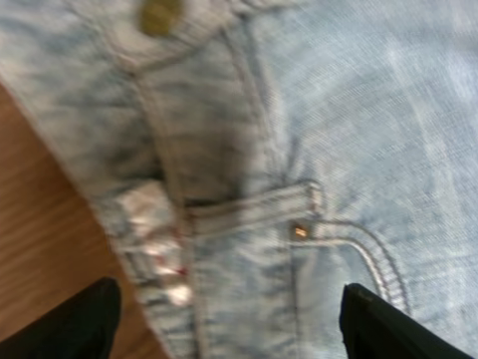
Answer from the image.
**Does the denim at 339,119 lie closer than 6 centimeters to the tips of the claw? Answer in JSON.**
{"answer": false}

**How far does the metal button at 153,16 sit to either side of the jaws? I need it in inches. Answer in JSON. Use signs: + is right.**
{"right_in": -1.1}

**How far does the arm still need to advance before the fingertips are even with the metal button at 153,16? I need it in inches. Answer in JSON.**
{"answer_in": 2.5}

